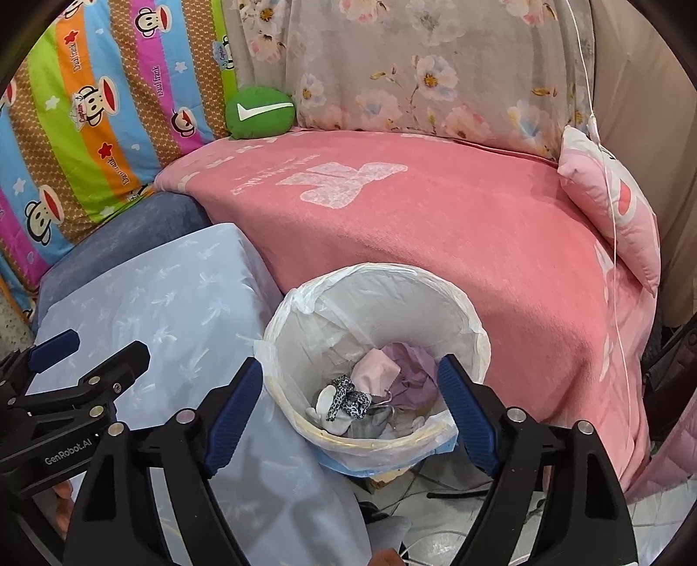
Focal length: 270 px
(1) How far back from the lens is the spot at [236, 196]?
Solution: roughly 0.560m
(2) Find the real distance, not the image one, between the spot at [270, 444] and the spot at [245, 136].
Solution: roughly 1.309m
(3) Give me the depth of the spot at [270, 444].
Solution: roughly 0.214m
(4) Distance of the spot at [245, 136] from the lens?
Solution: roughly 1.071m
(5) How far from the spot at [230, 240] is the spot at [236, 196]?
Solution: roughly 0.144m
(6) The spot at [262, 234]: less than 0.88m from camera? True or false?
Solution: true
